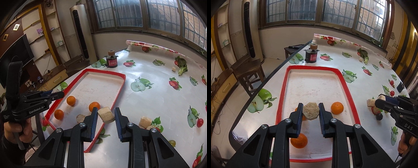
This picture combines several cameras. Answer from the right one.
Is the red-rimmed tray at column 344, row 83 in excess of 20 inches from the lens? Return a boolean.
False
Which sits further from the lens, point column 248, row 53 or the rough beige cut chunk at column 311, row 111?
Point column 248, row 53
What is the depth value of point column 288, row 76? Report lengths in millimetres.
288 millimetres
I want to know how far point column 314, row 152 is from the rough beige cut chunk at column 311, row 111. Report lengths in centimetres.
12.6 centimetres
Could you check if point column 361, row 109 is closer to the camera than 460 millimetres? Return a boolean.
True
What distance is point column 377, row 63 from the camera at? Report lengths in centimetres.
52.1 centimetres
